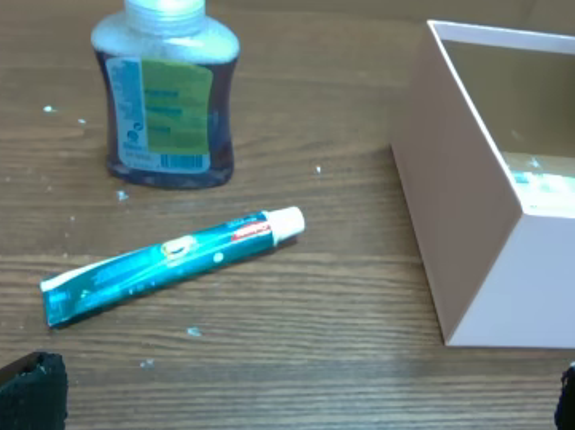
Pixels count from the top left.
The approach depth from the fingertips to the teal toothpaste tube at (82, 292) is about 5.7 in.
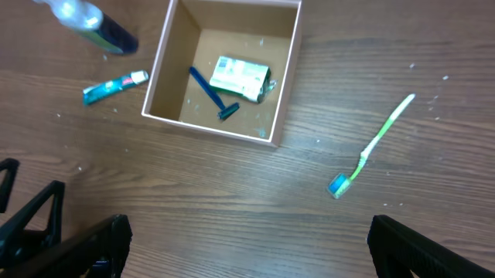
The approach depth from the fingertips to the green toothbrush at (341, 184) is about 9.5 in.
